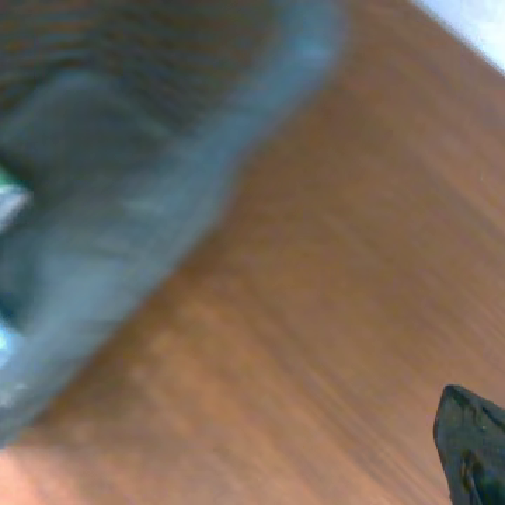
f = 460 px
### what's the in-plane offset to the grey gridded bin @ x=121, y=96 from the tool tip's line
a. 8.0 cm left, 2.2 cm up
b. 8.0 cm right, 2.2 cm down
c. 8.0 cm right, 2.2 cm up
d. 8.0 cm left, 2.2 cm down
a

### Please tell me the depth of the grey gridded bin as seen from the camera.
a. 80.6 cm
b. 38.8 cm
c. 348.1 cm
d. 167.5 cm
b

